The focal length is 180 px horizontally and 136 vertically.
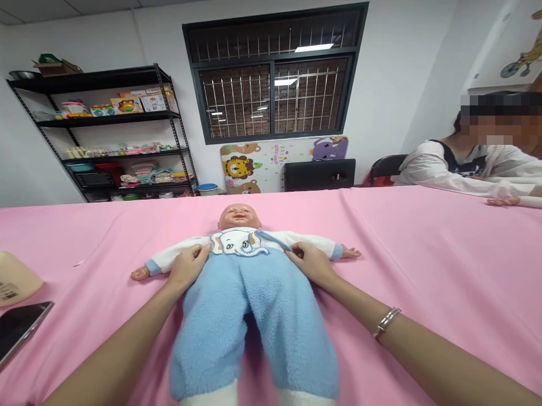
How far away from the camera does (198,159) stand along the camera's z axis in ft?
6.93

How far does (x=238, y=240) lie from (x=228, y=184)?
207.2cm

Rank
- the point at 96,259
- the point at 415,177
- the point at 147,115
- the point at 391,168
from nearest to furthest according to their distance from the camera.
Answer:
the point at 96,259
the point at 415,177
the point at 391,168
the point at 147,115

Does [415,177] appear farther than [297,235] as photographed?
Yes

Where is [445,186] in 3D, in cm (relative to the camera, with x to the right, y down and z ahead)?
(73.2, -9.7, 95.3)

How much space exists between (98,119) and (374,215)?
2779 mm

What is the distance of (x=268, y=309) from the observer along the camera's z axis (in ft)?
0.82

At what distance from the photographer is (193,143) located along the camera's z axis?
6.573ft

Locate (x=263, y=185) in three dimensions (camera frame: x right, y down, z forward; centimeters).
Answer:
(-11.3, -31.3, 244.4)

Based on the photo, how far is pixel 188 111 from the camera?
1862mm

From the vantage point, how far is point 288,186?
2472 millimetres

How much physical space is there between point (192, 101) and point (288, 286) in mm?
2382

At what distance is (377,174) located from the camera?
1483 mm

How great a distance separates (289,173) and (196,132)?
1.29 meters

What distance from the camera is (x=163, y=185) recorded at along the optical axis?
7.089 ft

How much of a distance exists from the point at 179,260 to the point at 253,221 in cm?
19.7

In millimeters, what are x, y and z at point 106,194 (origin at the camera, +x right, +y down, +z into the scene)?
(-2287, -159, 2110)

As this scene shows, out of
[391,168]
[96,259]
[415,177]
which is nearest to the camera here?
[96,259]

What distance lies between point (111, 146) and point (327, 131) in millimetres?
2743

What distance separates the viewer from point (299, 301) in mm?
260

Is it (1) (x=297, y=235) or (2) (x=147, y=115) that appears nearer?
(1) (x=297, y=235)

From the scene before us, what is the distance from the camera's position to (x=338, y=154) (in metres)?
2.59
